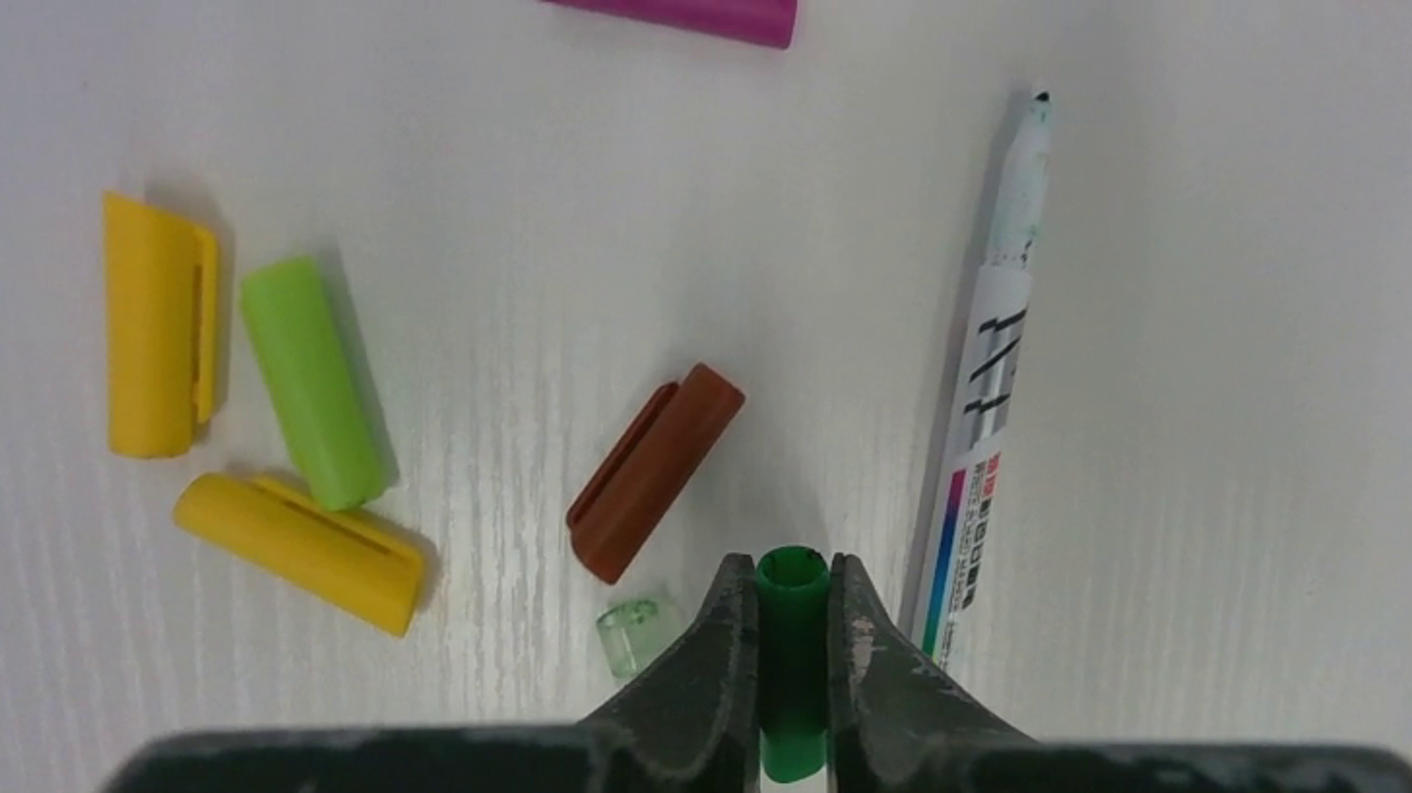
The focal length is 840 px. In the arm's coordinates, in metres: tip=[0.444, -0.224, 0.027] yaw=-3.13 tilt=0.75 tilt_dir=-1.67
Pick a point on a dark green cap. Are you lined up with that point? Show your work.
Dark green cap: pixel (792, 681)
Going straight down, the gripper lands at: (793, 555)
Error right in the picture: about -0.004 m
Error up in the picture: about -0.009 m
Picture right, in the arm's axes = (cos(yaw), sin(yaw)) = (cos(-3.13), sin(-3.13)) = (-1.000, -0.012)
Picture up, in the arm's axes = (-sin(yaw), cos(yaw)) = (0.012, -1.000)
Move = error right * picture right + error up * picture up = -0.004 * (-1.000, -0.012) + (-0.009) * (0.012, -1.000) = (0.004, 0.009) m
Goal = tip + move = (0.444, -0.224) + (0.004, 0.009) = (0.448, -0.215) m
Distance to move = sqrt(0.004^2 + 0.009^2) = 0.010 m
Lined up (within 0.02 m)? 0.010 < 0.02, so yes
